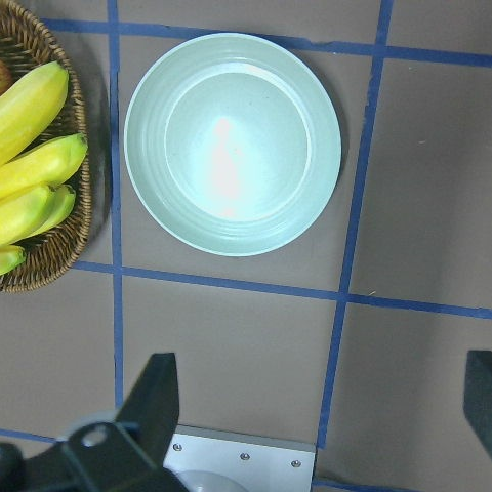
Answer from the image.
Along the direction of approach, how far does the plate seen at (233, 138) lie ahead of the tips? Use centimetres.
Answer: 30.4 centimetres
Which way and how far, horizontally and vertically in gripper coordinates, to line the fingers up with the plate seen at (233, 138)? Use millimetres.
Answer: 67 millimetres left and 75 millimetres up
